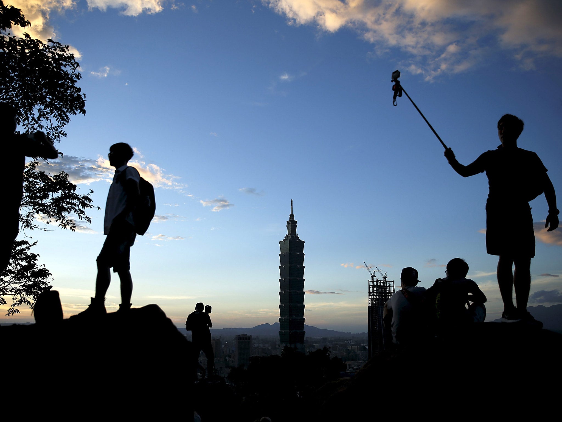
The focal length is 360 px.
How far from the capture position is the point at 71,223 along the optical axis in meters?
11.8

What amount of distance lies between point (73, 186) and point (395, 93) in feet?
34.9

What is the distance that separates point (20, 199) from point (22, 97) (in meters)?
8.91

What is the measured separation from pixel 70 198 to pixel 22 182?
8859 mm

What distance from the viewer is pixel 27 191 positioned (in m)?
11.4

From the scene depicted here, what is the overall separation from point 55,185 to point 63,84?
3.16m

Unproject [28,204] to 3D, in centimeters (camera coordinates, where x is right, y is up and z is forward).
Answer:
(-783, 20, 1122)

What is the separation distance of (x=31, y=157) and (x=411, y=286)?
493 cm

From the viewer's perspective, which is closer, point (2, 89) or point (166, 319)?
point (166, 319)

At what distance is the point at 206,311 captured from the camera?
9703 mm

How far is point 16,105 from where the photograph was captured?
10.7m

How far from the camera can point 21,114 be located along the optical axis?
1079 cm

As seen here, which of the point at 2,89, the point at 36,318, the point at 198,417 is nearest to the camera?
the point at 36,318

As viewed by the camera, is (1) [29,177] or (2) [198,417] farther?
(1) [29,177]

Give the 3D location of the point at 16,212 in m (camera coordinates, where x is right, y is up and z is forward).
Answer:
(-2.80, -0.01, 3.84)

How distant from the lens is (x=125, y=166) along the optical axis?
16.4ft

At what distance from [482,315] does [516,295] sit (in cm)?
47

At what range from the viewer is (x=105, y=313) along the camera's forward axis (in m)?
4.58

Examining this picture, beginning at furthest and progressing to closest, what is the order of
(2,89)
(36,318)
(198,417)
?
(2,89)
(198,417)
(36,318)

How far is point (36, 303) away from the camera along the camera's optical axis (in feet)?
14.3

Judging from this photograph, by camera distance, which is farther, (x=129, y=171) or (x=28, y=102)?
(x=28, y=102)

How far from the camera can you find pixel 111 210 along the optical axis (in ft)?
15.6

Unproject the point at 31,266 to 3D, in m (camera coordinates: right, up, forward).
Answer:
(-8.10, -1.80, 11.75)
